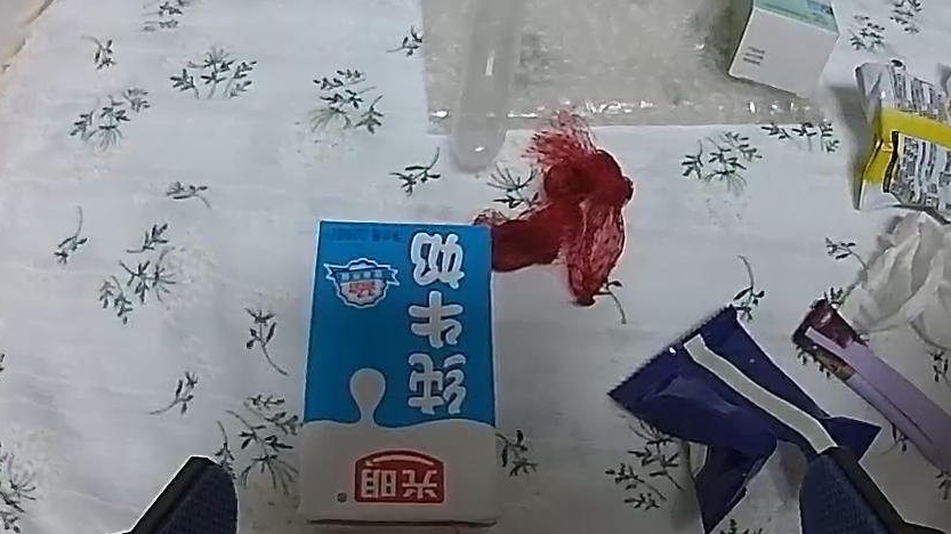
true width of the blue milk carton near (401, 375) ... 6 centimetres
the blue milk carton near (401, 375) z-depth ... 23 centimetres
